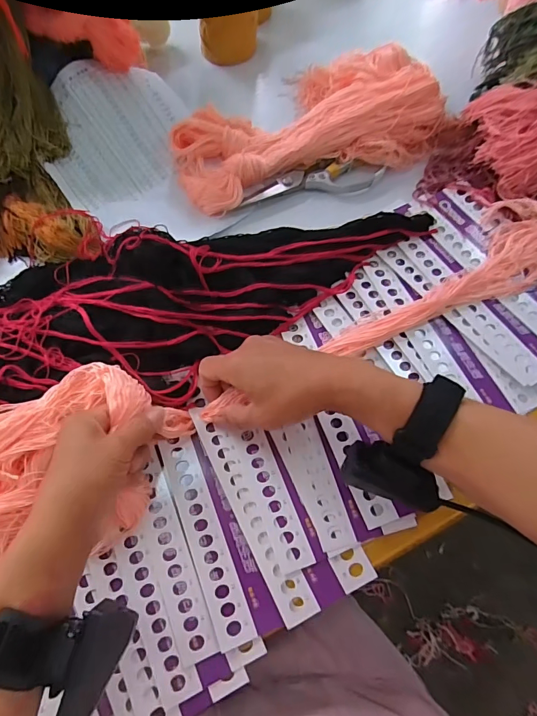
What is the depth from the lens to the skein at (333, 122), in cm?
50.7
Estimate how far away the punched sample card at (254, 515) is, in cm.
35.7
